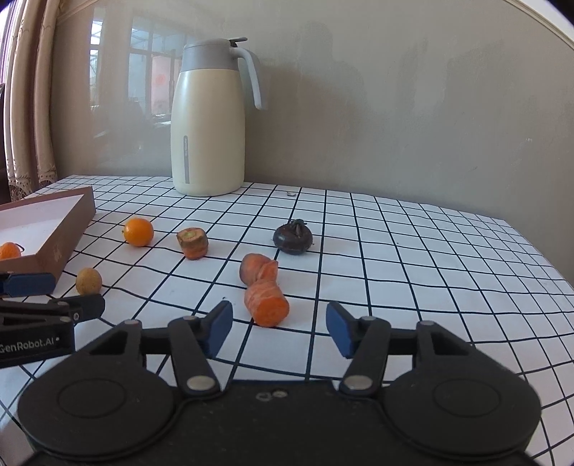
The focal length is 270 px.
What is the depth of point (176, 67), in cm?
46.1
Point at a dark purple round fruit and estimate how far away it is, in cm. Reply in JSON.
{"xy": [291, 238], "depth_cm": 28.5}
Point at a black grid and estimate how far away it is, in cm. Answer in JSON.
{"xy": [401, 262], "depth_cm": 29.1}
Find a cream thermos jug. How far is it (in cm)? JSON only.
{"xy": [208, 110], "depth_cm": 37.6}
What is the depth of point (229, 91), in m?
0.377
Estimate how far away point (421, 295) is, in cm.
23.6
